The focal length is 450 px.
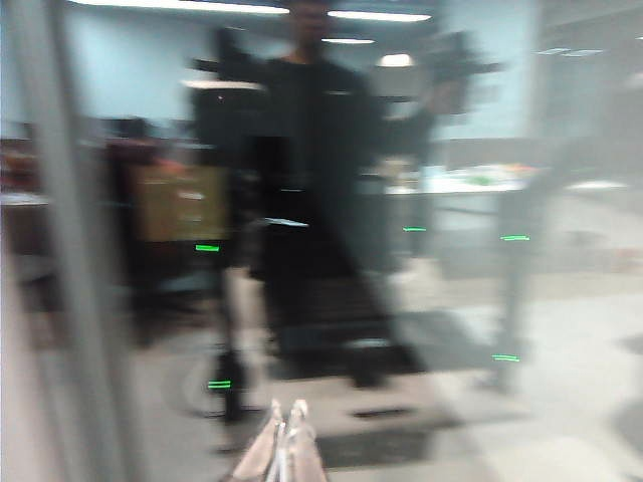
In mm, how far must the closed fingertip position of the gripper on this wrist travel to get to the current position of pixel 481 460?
943

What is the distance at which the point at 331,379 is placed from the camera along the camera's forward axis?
1.089 metres

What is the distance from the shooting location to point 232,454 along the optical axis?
0.879m

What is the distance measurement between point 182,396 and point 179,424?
93 mm

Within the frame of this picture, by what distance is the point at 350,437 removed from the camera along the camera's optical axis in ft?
3.048

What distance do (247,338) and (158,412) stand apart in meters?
0.312

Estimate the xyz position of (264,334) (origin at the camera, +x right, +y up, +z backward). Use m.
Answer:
(-0.181, -0.258, -1.265)

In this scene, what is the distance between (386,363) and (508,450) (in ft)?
1.092

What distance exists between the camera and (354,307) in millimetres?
1355

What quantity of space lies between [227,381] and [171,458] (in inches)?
6.85

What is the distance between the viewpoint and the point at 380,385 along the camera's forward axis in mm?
1071

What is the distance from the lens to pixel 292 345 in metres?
1.140

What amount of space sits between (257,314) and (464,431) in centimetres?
62.9

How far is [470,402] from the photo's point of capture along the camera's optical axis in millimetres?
1025

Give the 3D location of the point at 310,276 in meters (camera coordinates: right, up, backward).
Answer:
(-0.060, -0.108, -1.426)

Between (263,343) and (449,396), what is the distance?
492 mm

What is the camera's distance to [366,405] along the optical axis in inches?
39.46

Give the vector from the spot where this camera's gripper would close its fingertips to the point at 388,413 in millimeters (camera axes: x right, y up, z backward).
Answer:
(134, -329, -885)

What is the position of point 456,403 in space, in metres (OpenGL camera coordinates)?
(0.282, -0.359, -1.019)

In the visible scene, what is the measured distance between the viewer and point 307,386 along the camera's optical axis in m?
1.061
